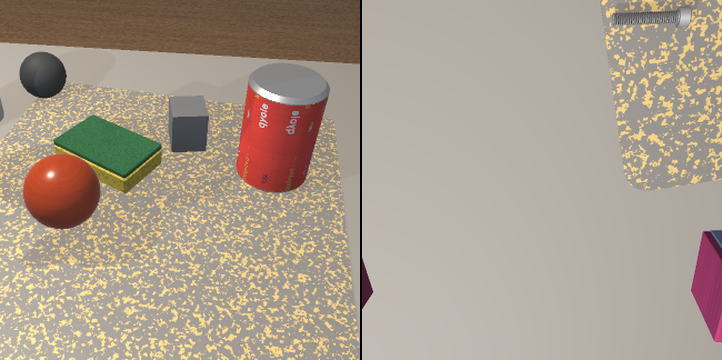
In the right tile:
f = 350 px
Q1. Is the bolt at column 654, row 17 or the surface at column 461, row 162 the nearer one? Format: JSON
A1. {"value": "bolt at column 654, row 17"}

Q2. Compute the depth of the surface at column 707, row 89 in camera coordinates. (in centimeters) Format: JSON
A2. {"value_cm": 18.6}

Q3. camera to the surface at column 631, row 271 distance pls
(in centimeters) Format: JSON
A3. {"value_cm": 24.9}

